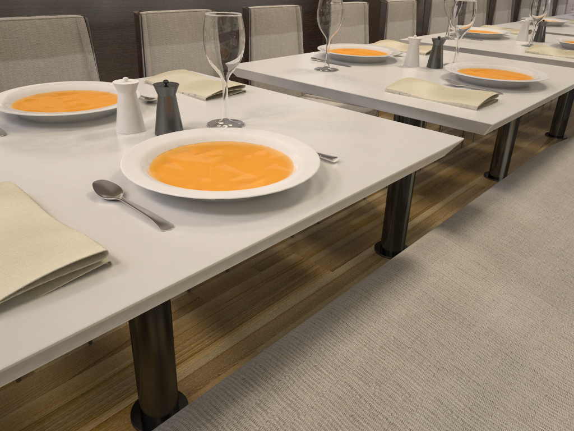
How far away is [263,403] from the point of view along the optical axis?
2.34ft

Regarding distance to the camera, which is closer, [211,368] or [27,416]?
[27,416]

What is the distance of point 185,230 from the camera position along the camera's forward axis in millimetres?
653

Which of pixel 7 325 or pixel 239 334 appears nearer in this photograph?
pixel 7 325

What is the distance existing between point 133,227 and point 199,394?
0.88 meters

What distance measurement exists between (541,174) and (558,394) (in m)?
0.89

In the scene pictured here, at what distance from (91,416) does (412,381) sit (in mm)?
907

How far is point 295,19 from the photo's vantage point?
2464mm

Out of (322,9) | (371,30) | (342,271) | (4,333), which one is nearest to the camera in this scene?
(4,333)

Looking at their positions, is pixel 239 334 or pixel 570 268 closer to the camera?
pixel 570 268

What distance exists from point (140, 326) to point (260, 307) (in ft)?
2.12

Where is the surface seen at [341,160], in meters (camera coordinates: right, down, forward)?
(0.10, -0.06, 0.91)

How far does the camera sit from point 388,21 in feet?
10.0

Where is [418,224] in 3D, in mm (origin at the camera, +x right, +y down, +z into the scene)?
(615, 141, 2324)

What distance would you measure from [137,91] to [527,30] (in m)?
2.20

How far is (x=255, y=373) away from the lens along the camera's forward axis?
29.7 inches

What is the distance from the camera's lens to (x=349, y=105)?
2.41 metres

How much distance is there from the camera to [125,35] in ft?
9.66

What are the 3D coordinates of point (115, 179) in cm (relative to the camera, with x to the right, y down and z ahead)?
(-27, -2, 80)

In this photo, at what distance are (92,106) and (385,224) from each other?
128 centimetres

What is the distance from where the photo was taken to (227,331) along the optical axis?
161cm

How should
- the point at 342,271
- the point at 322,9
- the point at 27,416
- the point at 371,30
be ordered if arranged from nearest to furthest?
1. the point at 27,416
2. the point at 322,9
3. the point at 342,271
4. the point at 371,30

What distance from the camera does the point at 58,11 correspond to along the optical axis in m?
2.63
